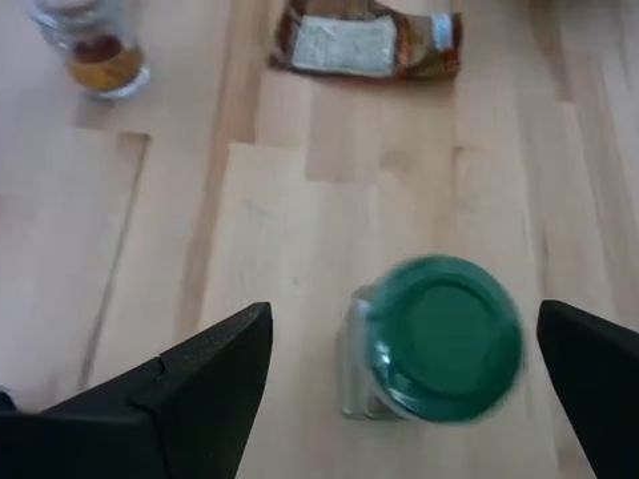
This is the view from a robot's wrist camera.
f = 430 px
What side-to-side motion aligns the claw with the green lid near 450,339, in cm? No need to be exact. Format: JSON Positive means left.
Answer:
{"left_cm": -1}
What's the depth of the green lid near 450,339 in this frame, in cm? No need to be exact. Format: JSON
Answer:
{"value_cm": 11}
